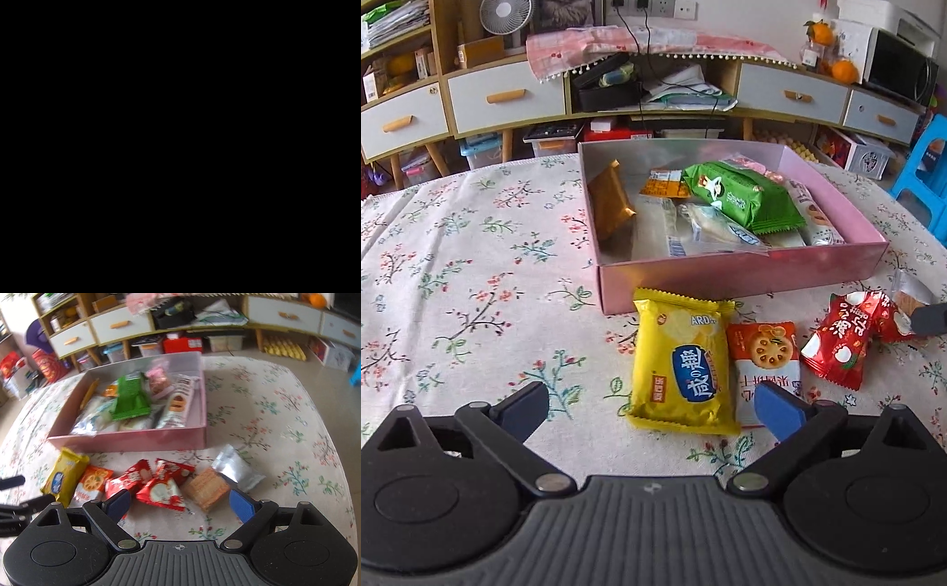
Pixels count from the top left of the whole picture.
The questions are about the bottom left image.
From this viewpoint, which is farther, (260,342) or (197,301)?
(260,342)

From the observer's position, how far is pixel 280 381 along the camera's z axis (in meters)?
0.30

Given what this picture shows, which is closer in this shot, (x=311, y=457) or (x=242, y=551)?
(x=242, y=551)

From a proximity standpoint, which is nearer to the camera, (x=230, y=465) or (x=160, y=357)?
(x=230, y=465)

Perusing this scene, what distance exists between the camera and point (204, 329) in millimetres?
871

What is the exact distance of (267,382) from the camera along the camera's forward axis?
0.30 m

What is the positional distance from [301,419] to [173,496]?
8.92 inches

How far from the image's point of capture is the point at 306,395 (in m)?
0.27

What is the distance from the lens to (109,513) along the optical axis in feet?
0.30

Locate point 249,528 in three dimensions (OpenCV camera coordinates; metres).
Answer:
(0.029, 0.037, 0.065)

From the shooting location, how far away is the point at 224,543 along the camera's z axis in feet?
0.18

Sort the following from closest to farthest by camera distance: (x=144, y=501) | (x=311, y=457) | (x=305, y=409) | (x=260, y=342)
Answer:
(x=144, y=501) → (x=311, y=457) → (x=305, y=409) → (x=260, y=342)

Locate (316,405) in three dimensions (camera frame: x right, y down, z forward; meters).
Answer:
(0.636, -0.169, 0.661)

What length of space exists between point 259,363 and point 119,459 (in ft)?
1.12

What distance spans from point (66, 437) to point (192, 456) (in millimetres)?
184

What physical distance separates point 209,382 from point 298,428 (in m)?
0.18

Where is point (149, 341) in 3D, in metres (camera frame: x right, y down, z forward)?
(-0.190, -0.601, 0.973)

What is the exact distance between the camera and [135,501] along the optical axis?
0.671 feet

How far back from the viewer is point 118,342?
103.2 cm

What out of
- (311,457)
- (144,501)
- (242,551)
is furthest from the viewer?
(311,457)

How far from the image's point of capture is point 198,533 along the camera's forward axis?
0.568 feet

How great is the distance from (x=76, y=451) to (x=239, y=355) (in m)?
1.01

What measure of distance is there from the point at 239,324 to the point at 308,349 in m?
0.68
